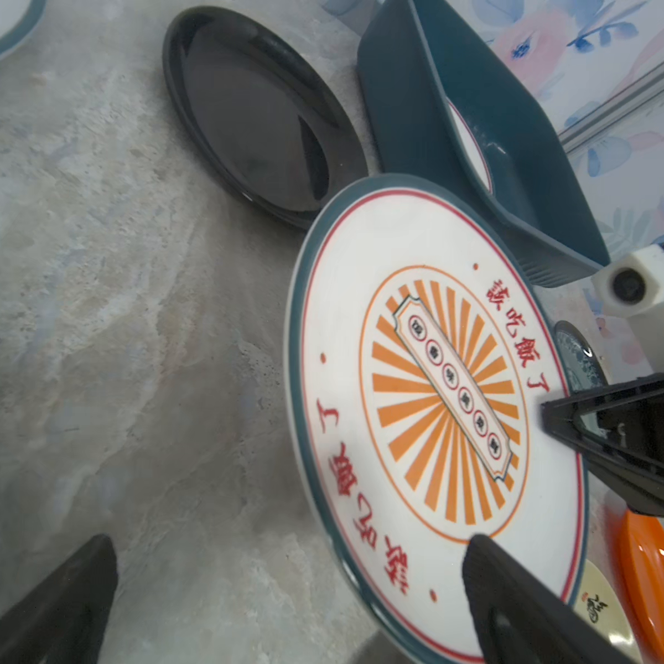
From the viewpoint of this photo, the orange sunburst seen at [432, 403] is 154 millimetres away.
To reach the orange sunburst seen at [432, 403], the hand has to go right.
